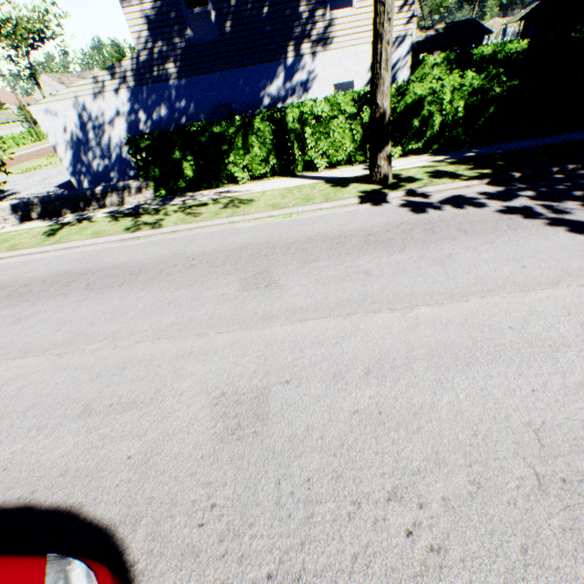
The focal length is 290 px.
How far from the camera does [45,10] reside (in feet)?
170

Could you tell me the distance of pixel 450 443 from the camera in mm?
2809

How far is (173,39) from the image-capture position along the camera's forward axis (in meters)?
10.7

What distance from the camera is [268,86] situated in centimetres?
1162

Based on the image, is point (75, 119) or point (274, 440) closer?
point (274, 440)

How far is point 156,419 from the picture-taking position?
3484 mm

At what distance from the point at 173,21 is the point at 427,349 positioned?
13702 millimetres

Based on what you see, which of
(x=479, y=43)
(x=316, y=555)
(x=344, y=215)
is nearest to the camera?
(x=316, y=555)

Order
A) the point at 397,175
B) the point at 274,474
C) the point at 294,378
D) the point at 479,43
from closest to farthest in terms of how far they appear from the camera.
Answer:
1. the point at 274,474
2. the point at 294,378
3. the point at 397,175
4. the point at 479,43

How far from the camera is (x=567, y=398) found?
2982 mm

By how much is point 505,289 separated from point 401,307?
157cm

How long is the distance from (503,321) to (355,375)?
7.11ft

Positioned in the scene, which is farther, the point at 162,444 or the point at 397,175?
the point at 397,175

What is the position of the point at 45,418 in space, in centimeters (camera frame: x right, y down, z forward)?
(-315, 161, 373)

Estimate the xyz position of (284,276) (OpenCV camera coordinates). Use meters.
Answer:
(-0.15, -0.30, 5.56)

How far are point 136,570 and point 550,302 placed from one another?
5.56 m

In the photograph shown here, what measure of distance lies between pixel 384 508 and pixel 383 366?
150cm

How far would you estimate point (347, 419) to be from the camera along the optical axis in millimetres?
3143

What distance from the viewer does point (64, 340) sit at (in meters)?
4.96

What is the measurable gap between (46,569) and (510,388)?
4.14m

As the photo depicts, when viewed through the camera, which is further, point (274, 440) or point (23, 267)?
point (23, 267)

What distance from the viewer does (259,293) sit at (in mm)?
5230

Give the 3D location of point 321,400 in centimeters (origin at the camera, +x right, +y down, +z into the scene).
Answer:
(34, 125, 337)
